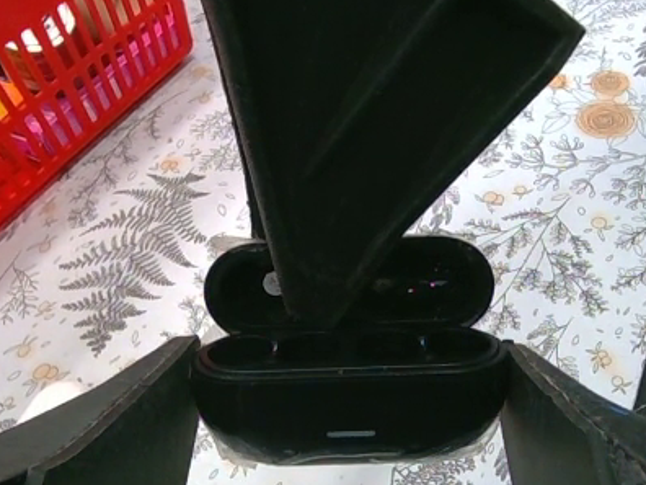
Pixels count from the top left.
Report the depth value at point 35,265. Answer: 18.1 inches
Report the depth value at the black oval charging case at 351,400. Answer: 5.0 inches
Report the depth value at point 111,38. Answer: 19.9 inches
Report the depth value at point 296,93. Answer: 4.7 inches
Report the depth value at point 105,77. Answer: 20.3 inches
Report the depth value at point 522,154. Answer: 17.1 inches
